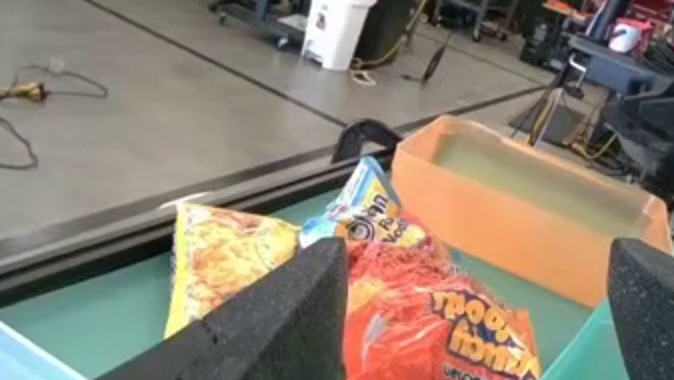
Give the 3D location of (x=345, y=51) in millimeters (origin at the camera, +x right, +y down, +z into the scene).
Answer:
(55, -822, 3814)

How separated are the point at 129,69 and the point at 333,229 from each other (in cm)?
297.9

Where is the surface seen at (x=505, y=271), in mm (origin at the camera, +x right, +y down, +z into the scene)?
(145, 70, 549)

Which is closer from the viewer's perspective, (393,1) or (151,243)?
(151,243)

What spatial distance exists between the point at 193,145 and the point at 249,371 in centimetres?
262.6

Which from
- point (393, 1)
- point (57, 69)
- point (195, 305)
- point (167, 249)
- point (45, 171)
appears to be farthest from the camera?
point (393, 1)

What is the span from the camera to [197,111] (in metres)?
2.942

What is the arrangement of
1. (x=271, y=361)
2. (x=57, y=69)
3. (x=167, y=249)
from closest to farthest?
(x=271, y=361) → (x=167, y=249) → (x=57, y=69)

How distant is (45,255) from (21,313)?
1.55 inches

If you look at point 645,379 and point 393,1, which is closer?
point 645,379

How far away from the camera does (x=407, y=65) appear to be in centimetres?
434.8

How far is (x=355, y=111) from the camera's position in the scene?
3.368 metres

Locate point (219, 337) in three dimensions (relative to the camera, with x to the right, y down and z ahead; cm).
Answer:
(-1.2, 1.6, 7.3)

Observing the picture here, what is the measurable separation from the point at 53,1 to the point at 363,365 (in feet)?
12.969

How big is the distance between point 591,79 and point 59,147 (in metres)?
1.867

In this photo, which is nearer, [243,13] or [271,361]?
[271,361]

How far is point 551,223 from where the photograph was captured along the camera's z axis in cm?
52.0

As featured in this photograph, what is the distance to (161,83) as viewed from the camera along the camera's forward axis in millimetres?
3122

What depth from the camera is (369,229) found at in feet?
1.428

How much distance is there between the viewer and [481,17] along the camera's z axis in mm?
4789

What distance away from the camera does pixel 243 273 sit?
0.388 m

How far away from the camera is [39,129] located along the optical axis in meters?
2.436

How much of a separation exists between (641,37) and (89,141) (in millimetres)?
1972
